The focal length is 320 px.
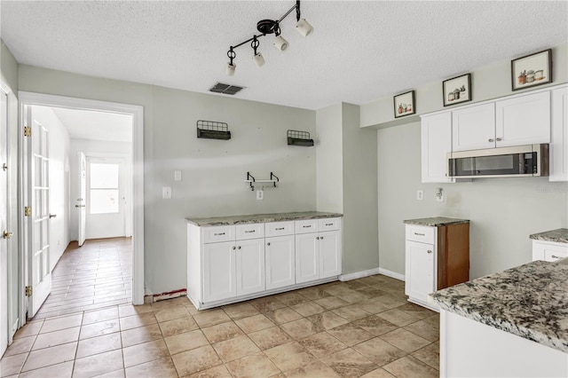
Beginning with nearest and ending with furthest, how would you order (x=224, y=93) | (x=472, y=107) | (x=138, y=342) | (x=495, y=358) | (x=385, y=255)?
(x=495, y=358)
(x=138, y=342)
(x=472, y=107)
(x=224, y=93)
(x=385, y=255)

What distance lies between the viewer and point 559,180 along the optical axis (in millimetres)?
2453

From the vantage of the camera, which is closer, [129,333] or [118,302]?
[129,333]

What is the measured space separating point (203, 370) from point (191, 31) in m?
2.32

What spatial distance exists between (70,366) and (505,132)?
3.86 metres

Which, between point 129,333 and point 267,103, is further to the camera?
point 267,103

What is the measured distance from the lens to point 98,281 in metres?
4.03

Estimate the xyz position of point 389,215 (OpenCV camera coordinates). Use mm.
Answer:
(1416, 352, 4242)

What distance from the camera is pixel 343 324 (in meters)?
2.77

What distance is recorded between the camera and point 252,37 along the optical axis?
2.31 metres

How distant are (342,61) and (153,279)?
2862mm

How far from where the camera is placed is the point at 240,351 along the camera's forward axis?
2330mm

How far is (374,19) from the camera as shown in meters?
2.08

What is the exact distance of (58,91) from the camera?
115 inches

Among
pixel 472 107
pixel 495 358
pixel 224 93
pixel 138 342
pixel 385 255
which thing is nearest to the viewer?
pixel 495 358

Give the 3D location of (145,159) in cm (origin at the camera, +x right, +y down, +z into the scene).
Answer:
(-145, -31, 330)

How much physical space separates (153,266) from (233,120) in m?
1.89

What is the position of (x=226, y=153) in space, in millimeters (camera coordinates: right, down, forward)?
(-686, -431, 3775)

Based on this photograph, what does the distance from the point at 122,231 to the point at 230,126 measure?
5.37 metres

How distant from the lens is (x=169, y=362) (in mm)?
2193

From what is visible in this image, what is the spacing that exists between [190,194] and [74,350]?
5.65 feet

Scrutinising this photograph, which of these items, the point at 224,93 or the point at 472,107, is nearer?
the point at 472,107

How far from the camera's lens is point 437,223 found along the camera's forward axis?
3.07 metres
